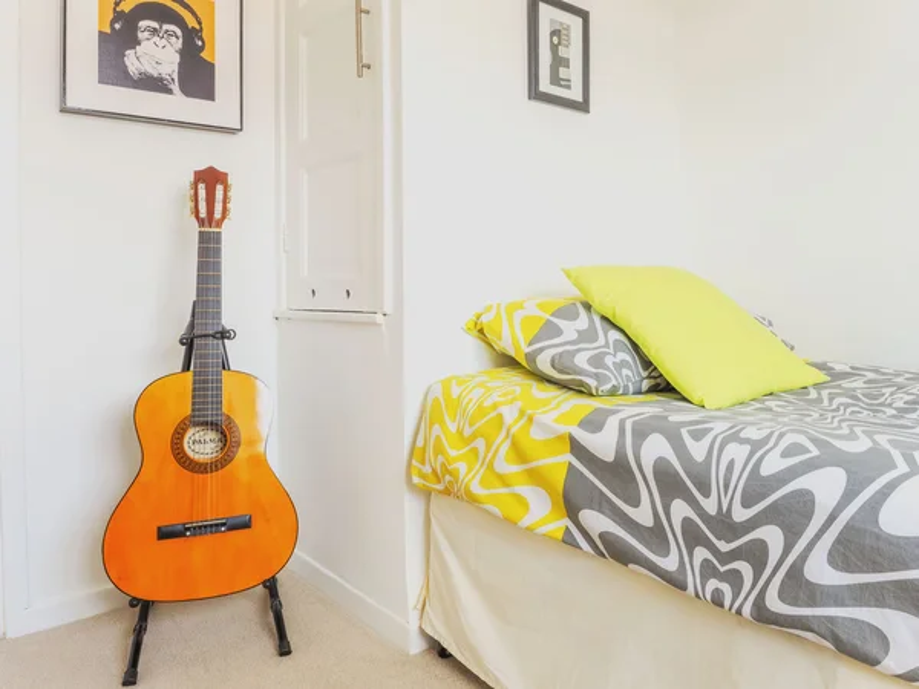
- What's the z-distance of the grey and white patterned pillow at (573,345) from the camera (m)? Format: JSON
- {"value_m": 1.70}
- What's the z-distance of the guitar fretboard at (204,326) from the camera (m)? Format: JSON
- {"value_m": 1.89}
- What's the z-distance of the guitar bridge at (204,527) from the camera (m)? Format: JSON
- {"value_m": 1.85}
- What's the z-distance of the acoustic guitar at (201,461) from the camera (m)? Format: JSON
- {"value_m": 1.87}
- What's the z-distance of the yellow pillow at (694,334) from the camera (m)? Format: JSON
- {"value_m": 1.70}
